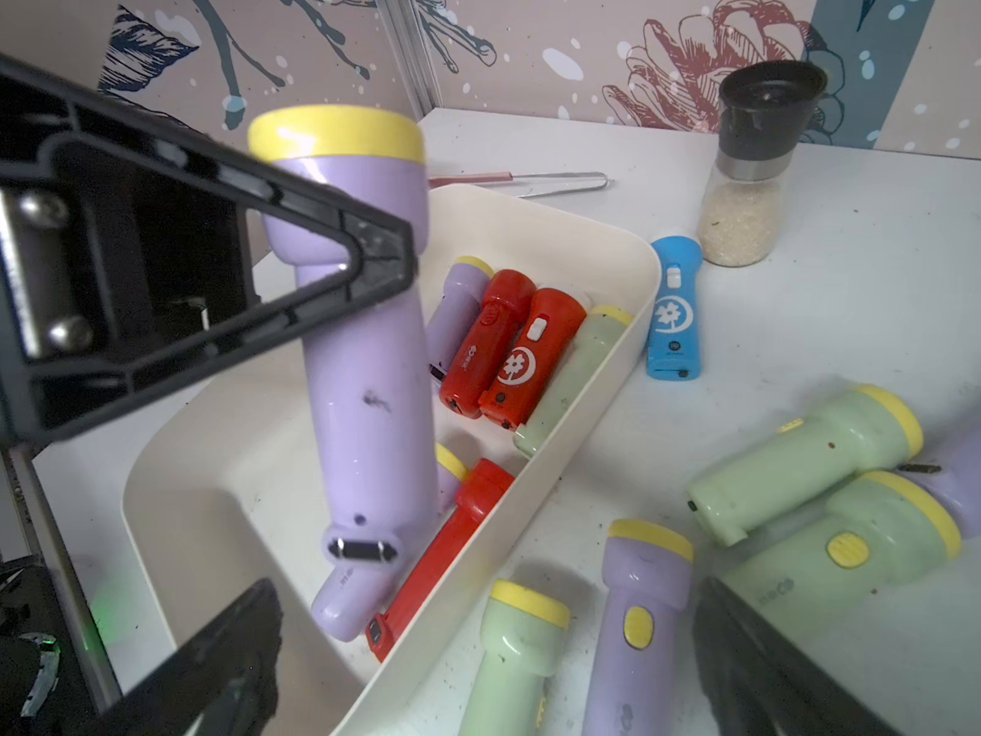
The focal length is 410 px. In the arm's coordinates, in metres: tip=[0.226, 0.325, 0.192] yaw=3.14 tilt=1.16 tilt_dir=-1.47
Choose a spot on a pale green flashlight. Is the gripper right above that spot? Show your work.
Pale green flashlight: pixel (517, 655)
Going straight down, the gripper lands at: (557, 669)
Error right in the picture ≈ -0.018 m
Error up in the picture ≈ 0.004 m
Picture right, in the arm's axes = (cos(yaw), sin(yaw)) = (cos(3.14), sin(3.14)) = (-1.000, 0.002)
Picture up, in the arm's axes = (-sin(yaw), cos(yaw)) = (-0.002, -1.000)
Move = error right × picture right + error up × picture up = -0.018 × (-1.000, 0.002) + 0.004 × (-0.002, -1.000) = (0.018, -0.004) m
Goal = tip + move = (0.226, 0.325) + (0.018, -0.004) = (0.244, 0.321) m
Length of the move = √(0.018² + (-0.004)²) = 0.018 m
Lined up (within 0.02 m)? 0.018 < 0.02, so yes
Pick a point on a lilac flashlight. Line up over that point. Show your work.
Lilac flashlight: pixel (374, 381)
Going straight down, the gripper lands at: (557, 669)
Error right in the picture ≈ -0.022 m
Error up in the picture ≈ 0.040 m
Picture right, in the arm's axes = (cos(yaw), sin(yaw)) = (cos(3.14), sin(3.14)) = (-1.000, 0.002)
Picture up, in the arm's axes = (-sin(yaw), cos(yaw)) = (-0.002, -1.000)
Move = error right × picture right + error up × picture up = -0.022 × (-1.000, 0.002) + 0.040 × (-0.002, -1.000) = (0.022, -0.040) m
Goal = tip + move = (0.226, 0.325) + (0.022, -0.040) = (0.248, 0.285) m
Length of the move = √(0.022² + (-0.040)²) = 0.046 m
Lined up to begin with (within 0.02 m)? 0.046 ≥ 0.02, so no
